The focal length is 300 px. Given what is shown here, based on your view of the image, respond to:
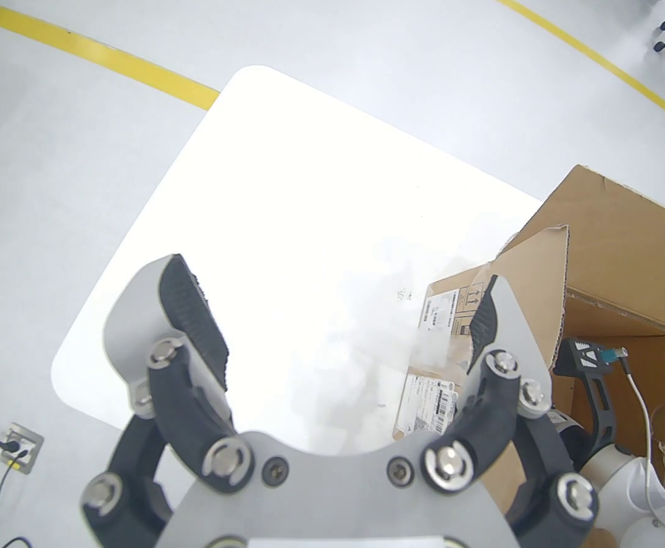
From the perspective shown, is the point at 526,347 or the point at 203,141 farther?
the point at 203,141

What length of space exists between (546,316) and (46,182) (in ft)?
4.668

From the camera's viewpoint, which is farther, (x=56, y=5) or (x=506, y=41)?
(x=506, y=41)

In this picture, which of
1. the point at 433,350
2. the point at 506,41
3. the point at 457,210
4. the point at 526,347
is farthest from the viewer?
the point at 506,41

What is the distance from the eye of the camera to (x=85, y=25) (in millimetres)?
1097

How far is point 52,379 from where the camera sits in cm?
37.5

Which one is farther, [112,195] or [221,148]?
[112,195]

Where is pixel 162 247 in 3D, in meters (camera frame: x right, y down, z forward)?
(-0.245, -0.039, 0.423)

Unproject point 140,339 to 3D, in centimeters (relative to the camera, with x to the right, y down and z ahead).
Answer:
(-5.6, 1.9, 8.5)

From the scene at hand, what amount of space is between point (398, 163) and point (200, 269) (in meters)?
0.366

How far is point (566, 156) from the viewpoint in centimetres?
138.1

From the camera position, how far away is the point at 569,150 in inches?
54.80

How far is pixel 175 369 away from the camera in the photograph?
7.9cm

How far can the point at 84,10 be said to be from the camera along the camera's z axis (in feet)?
3.632

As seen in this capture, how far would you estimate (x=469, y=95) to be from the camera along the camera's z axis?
4.403ft

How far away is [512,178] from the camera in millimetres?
1299

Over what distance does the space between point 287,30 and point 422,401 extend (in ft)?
5.085

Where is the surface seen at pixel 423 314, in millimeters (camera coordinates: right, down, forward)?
(142, 63, 458)

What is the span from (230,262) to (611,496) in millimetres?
492

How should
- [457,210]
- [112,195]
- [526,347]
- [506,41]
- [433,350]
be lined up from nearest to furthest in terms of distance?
[526,347] → [433,350] → [457,210] → [112,195] → [506,41]

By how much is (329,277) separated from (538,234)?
0.283m

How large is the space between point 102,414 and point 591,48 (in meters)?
2.753

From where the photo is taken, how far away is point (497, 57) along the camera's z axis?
4.677ft
